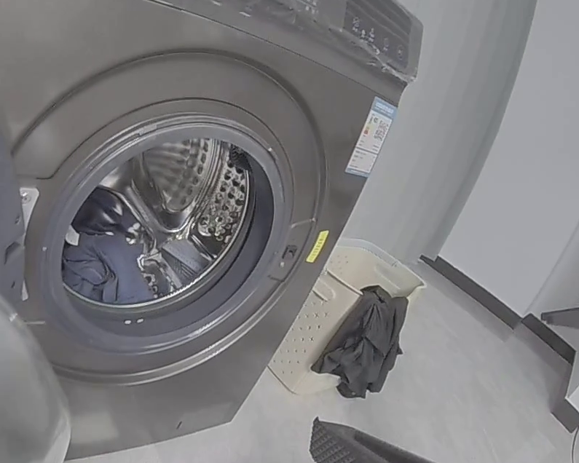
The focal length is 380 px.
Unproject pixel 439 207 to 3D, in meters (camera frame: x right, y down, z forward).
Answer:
(0.912, -0.144, 2.390)

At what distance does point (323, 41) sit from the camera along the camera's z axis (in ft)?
1.34

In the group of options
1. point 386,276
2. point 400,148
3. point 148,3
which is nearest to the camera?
point 148,3

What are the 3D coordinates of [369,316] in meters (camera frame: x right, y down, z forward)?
(0.181, 0.181, 0.863)

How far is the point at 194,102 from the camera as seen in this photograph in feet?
1.17

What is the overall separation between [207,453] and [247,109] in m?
0.67

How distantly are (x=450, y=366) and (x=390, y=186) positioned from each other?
0.82 metres

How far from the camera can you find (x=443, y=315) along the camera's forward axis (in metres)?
2.04

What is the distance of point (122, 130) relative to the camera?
1.043ft

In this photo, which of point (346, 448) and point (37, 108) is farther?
point (37, 108)

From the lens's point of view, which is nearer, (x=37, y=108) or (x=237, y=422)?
(x=37, y=108)

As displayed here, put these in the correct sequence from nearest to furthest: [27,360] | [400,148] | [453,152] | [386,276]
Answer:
[27,360] → [386,276] → [400,148] → [453,152]

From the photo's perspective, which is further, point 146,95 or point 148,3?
point 146,95

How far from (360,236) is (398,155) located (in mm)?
415

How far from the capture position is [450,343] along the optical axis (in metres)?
1.78

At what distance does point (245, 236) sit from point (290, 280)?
0.11 metres

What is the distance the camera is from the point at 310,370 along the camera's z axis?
0.95m

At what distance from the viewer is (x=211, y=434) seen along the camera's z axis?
75.9 cm

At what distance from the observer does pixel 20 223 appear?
0.24 m

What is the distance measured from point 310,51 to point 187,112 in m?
0.15

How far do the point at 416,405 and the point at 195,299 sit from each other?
97.9 cm

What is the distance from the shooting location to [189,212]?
0.80 metres

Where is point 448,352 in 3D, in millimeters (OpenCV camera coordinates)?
(714, 503, 1674)
